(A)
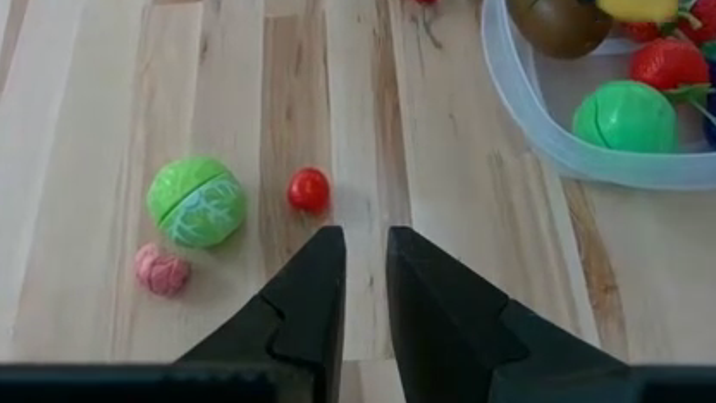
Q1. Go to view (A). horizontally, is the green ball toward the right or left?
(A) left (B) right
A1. (A) left

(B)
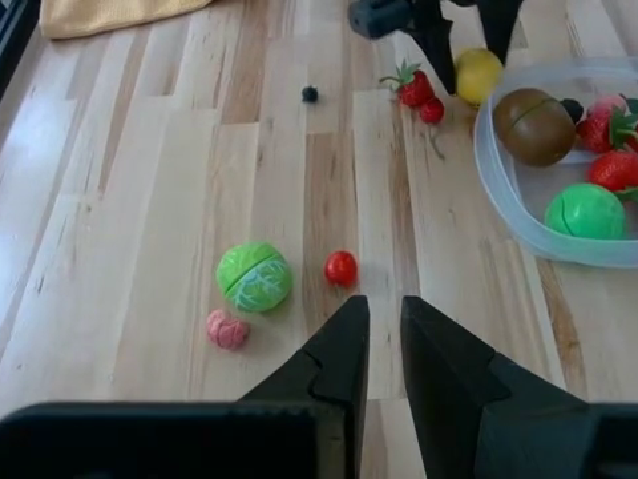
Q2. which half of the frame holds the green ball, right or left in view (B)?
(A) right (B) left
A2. (A) right

